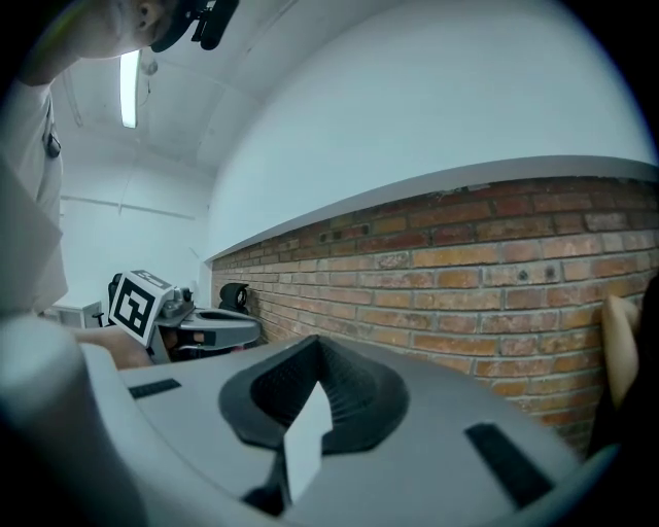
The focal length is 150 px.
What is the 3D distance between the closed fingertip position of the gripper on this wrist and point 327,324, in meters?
0.506

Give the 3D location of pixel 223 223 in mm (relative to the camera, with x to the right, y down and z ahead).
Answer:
(-925, -336, 1216)

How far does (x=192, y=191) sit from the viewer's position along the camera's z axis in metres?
1.881

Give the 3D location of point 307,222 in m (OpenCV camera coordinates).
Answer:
(-0.084, -0.156, 0.613)

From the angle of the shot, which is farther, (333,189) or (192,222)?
(192,222)

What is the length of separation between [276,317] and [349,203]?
68.5cm

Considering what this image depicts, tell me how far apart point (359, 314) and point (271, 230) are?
524 millimetres

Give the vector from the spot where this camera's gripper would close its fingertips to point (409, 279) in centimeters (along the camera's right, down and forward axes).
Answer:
(23.7, -0.2, 30.5)

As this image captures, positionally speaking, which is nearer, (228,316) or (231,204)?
(228,316)

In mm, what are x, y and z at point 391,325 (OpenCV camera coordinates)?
(189, 191, 425)

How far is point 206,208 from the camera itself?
2052 mm

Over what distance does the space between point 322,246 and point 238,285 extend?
0.626 meters

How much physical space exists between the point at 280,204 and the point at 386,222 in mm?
426

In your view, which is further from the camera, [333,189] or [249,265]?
[249,265]

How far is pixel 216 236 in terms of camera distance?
1.369 meters

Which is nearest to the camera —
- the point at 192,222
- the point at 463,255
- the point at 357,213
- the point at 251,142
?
the point at 463,255

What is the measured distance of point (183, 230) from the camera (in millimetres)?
1789

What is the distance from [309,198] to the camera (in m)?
0.502

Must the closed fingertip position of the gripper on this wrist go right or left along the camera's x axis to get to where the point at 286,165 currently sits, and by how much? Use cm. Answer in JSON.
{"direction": "left", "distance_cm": 18.0}

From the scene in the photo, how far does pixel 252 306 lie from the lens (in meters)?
0.987

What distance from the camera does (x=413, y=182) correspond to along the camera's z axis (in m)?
0.315

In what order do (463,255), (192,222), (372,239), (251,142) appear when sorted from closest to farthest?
1. (463,255)
2. (372,239)
3. (251,142)
4. (192,222)

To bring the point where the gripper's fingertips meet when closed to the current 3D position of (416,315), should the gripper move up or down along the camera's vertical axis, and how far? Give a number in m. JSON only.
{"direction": "down", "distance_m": 0.096}

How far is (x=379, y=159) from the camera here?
13.72 inches

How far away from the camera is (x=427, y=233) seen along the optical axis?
0.389 metres

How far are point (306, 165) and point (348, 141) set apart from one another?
189mm

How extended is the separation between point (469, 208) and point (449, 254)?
0.454 feet
